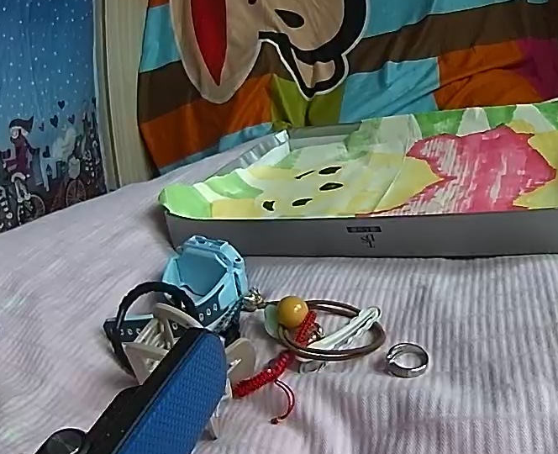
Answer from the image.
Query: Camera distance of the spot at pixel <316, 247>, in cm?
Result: 36.0
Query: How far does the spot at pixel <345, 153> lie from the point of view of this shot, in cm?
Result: 56.1
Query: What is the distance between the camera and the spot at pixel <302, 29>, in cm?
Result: 155.8
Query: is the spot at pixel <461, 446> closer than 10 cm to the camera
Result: no
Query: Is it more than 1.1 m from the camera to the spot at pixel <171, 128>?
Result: yes
